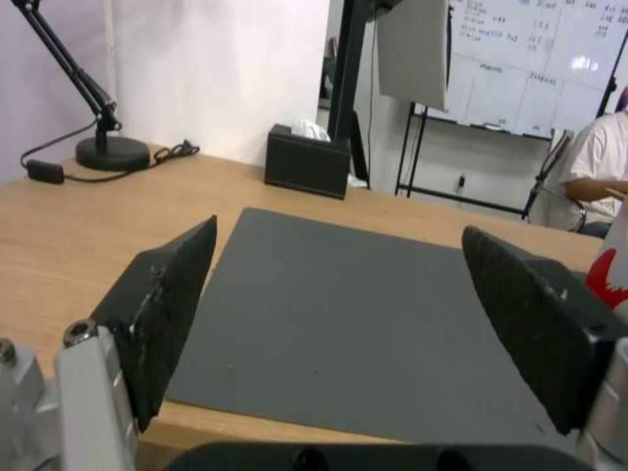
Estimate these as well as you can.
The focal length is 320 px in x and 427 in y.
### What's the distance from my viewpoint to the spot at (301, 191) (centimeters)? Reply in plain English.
The spot at (301, 191) appears at a camera distance of 77.2 cm.

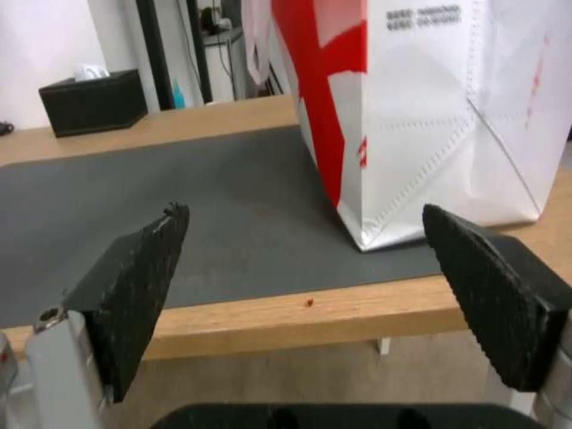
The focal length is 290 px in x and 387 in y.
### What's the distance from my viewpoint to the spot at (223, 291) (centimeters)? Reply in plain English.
The spot at (223, 291) appears at a camera distance of 28.2 cm.

